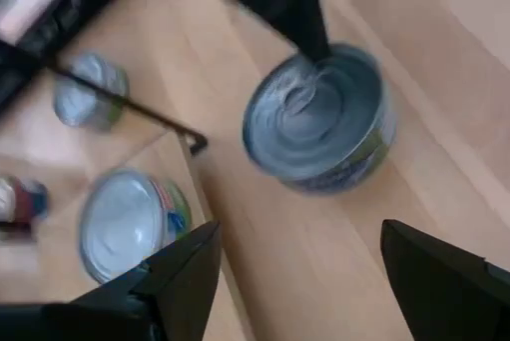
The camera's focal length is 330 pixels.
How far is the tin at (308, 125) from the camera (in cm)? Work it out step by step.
True size ≈ 8.3 cm
Opposite edges: (245, 145), (386, 101)
Apparent size = √((386 − 245)² + (145 − 101)²) = 148 px
Depth = focal length × true size / apparent size = 330 × 8.3 / 148 = 18.5 cm
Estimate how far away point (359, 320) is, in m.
0.23
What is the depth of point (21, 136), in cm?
47.0
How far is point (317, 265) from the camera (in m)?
0.25
